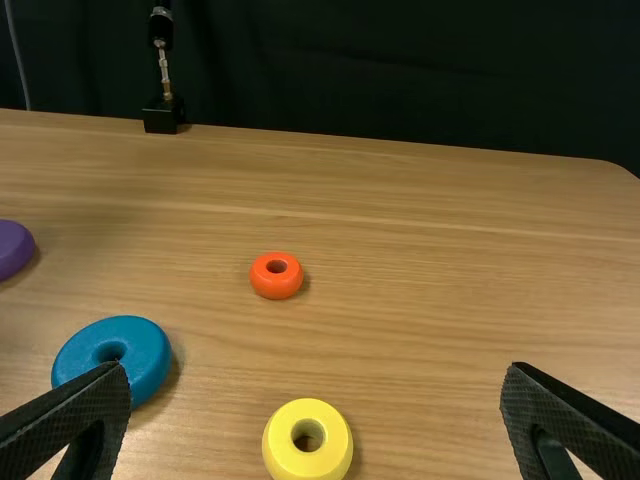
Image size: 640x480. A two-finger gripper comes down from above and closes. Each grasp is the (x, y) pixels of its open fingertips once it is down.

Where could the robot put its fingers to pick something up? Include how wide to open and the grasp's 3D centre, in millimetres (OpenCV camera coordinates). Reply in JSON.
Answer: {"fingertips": [[237, 281], [314, 282]], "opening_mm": 64, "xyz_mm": [-31, 34, 325]}

